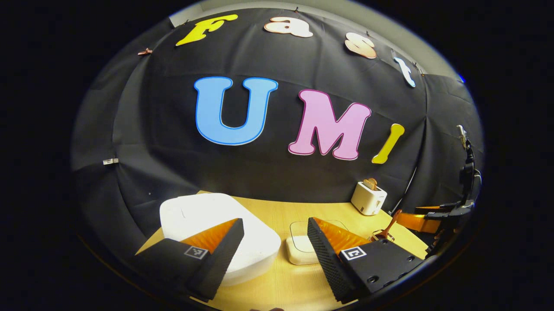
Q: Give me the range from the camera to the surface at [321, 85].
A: 17.7 inches.
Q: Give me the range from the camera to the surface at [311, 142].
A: 21.7 inches.
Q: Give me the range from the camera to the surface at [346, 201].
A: 28.4 inches.
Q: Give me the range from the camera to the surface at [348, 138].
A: 21.3 inches.
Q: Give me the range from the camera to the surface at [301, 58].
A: 15.8 inches.
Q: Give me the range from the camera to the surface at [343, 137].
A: 21.2 inches.
